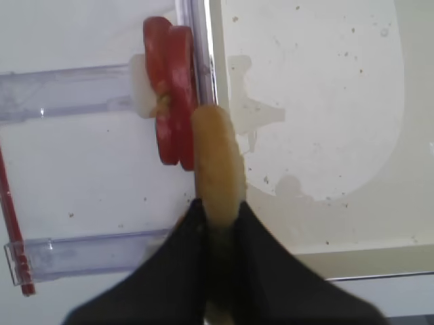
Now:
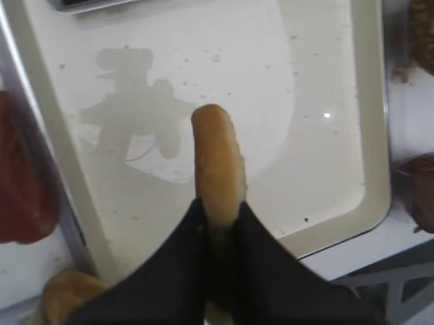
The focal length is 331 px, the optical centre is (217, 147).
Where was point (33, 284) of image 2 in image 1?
[165, 217]
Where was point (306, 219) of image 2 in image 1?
out of view
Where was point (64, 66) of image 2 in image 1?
[239, 16]
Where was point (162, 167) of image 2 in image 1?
[305, 132]
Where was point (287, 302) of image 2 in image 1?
on the gripper
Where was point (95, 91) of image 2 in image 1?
[260, 45]
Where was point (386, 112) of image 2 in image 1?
out of view
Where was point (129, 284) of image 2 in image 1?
on the gripper
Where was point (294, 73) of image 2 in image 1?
out of view
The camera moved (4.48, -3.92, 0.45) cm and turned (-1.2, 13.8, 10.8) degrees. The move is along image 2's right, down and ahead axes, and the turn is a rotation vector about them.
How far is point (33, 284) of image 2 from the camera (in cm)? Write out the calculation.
In image 1: (165, 217)
Lens distortion: small
Corrected for the turn = (165, 217) rotated by (1.2, -13.8, -10.8) degrees = (94, 231)
Parallax in x = 94 - 33 = 61 px
Pixels from centre = 94 - 217 = -123 px
Depth = (focal length · move right - pixels from centre · move ahead) / parallax = (331 · 4.48 - (-123) · 0.45) / 61 = (1482.88 - (-55.35)) / 61 = 1538.23 / 61 = 25.2 cm
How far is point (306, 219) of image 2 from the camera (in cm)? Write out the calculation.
In image 1: out of view, so can't triangulate
Depth by eye ≈ 30.8 cm
